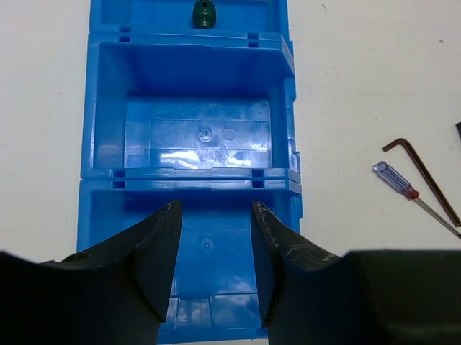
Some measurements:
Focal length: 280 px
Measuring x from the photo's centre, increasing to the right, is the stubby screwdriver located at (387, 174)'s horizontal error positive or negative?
positive

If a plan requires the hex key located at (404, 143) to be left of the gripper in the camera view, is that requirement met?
no

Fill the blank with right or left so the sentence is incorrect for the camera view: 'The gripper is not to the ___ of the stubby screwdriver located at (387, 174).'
left

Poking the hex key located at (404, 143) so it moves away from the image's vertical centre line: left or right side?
left

